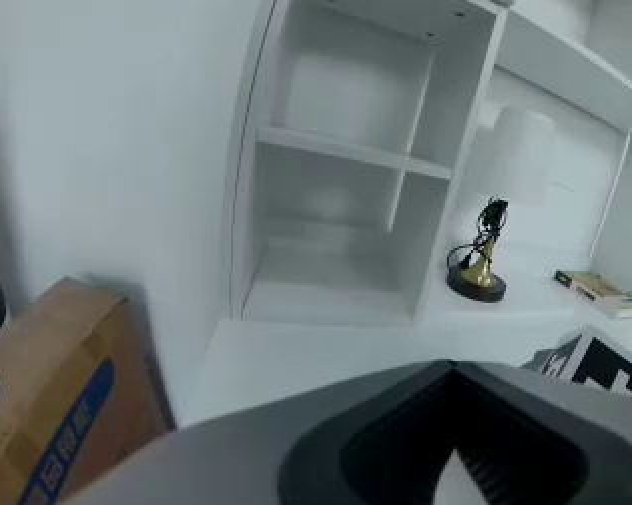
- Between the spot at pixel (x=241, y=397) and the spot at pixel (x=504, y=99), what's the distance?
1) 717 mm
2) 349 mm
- 1) 717 mm
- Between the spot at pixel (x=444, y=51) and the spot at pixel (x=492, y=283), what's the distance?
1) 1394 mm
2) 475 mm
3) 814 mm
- 2) 475 mm
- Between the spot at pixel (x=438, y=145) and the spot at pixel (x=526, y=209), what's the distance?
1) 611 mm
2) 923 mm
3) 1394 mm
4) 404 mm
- 4) 404 mm
